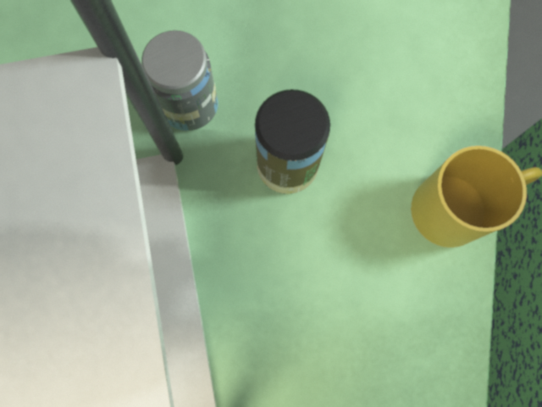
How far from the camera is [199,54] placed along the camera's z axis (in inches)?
19.57

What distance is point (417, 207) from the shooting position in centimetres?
54.7

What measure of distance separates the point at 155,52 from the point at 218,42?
0.14 meters

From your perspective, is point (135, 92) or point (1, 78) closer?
point (1, 78)

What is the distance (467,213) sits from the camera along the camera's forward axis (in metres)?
0.57

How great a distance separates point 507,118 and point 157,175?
1148 mm

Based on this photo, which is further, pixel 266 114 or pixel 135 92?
pixel 266 114

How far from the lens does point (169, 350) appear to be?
0.53 meters

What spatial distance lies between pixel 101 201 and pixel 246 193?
0.840ft

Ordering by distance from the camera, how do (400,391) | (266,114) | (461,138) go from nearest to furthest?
1. (266,114)
2. (400,391)
3. (461,138)

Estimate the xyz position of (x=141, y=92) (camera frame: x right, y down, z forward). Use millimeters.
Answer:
(-98, -84, 410)

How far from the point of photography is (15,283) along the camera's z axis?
1.052 feet

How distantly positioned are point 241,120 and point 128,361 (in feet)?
1.12

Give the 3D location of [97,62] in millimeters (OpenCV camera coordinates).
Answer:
(-113, -92, 354)

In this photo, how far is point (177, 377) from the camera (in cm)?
52.1

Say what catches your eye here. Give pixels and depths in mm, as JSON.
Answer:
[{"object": "mug", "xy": [471, 197], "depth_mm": 573}, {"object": "can", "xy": [290, 139], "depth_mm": 462}]

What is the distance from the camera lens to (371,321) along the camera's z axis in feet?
1.79

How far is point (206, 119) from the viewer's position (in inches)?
22.70
